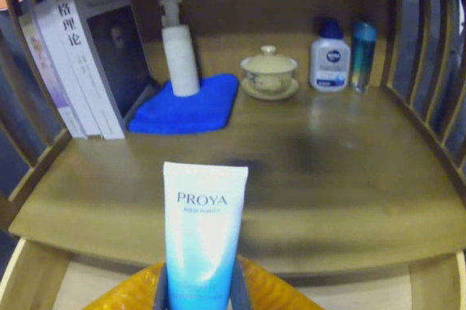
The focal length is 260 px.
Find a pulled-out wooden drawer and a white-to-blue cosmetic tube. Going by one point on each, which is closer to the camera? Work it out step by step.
Pulled-out wooden drawer: at (27, 286), depth ≈ 24.9 cm
White-to-blue cosmetic tube: at (200, 245), depth ≈ 12.4 cm
Compare the depths: 12.4 < 24.9
Closer to the camera: white-to-blue cosmetic tube
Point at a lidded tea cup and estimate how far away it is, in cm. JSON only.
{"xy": [269, 72], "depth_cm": 34.8}
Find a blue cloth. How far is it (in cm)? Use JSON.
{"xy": [188, 106], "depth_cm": 39.1}
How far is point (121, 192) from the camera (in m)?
0.301
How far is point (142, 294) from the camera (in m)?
0.106
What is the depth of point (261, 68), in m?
0.354
